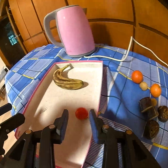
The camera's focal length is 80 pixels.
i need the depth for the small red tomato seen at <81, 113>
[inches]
6.1
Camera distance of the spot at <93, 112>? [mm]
109
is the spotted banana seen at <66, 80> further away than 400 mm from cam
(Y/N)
N
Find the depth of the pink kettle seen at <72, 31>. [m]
0.254
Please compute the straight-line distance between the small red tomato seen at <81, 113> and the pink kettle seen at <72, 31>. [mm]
285
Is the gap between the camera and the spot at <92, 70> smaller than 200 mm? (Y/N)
N
